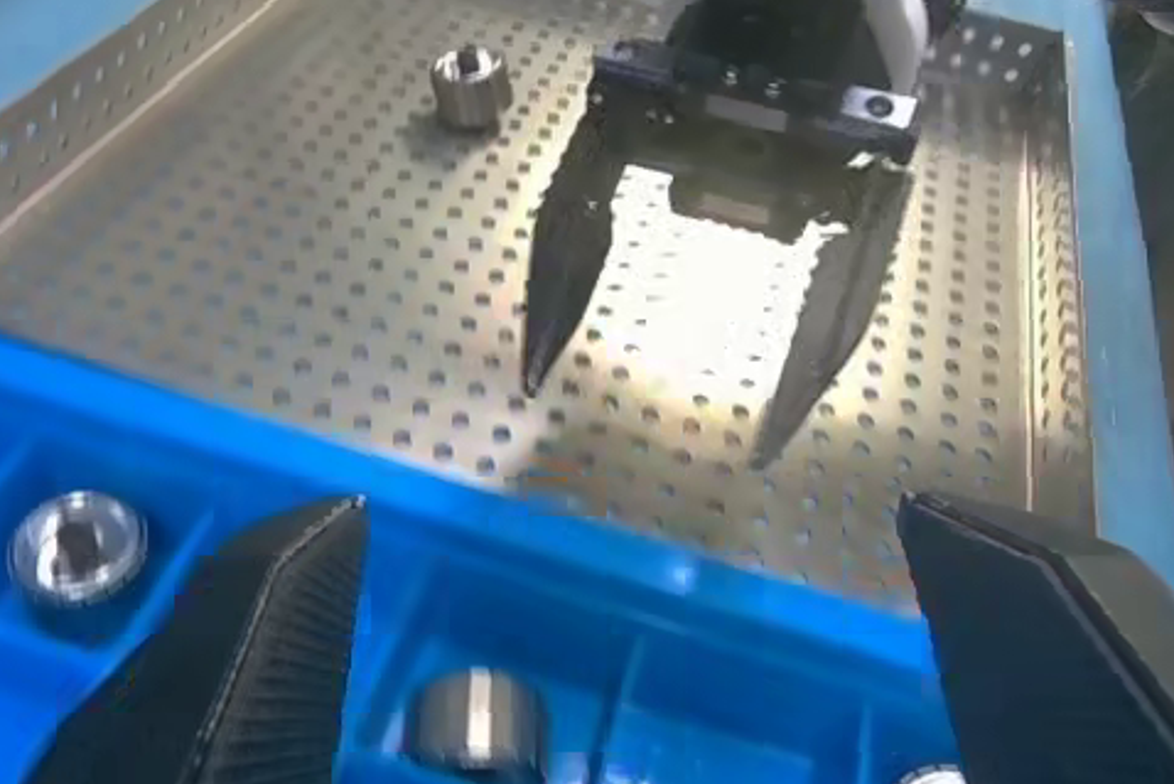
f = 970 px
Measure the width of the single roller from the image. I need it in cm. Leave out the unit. 3.3
